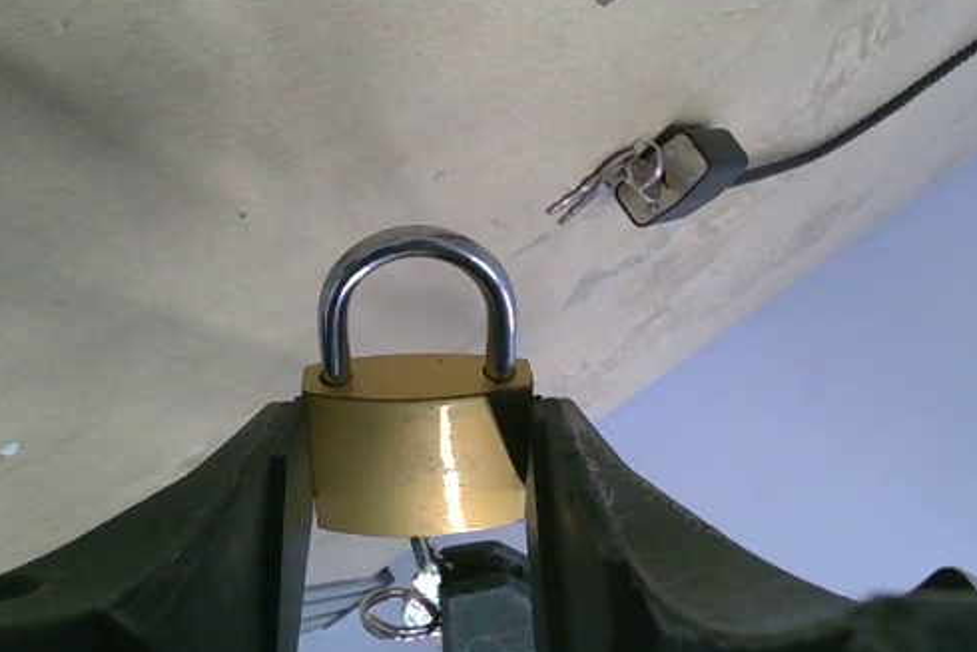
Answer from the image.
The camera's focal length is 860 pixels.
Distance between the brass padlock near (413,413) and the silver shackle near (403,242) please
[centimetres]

approx. 2.8 cm

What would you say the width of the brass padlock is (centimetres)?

approx. 3.7 cm

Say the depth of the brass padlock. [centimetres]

approx. 13.4 cm

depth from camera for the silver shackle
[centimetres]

approx. 12.4 cm

